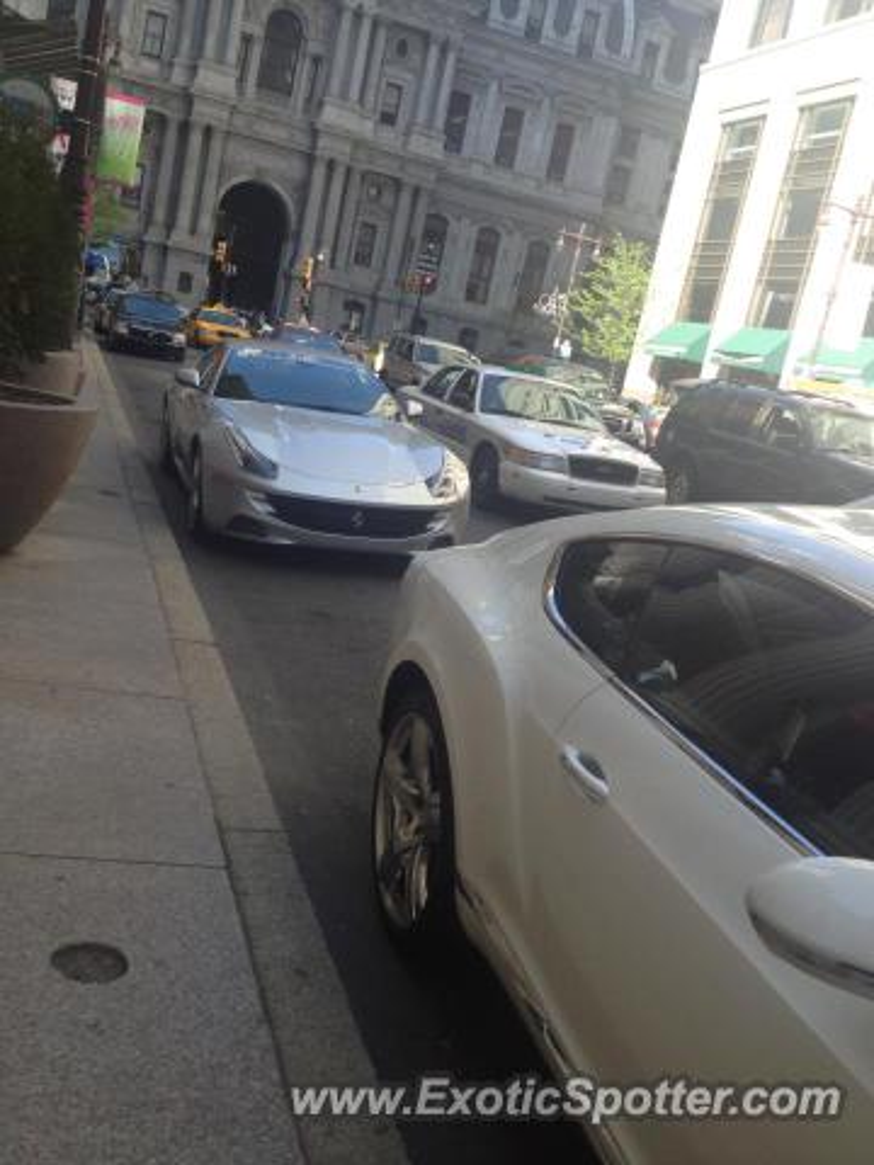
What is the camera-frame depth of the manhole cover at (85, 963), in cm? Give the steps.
Edges: (50, 962), (128, 962)
Real size across the view ≈ 20.4 cm
Apparent size = 128 − 50 = 78 px
Focal length ≈ 1220 px
Distance from the camera = focal length × real size / apparent size = 1220 × 20.4 / 78 = 319.1 cm
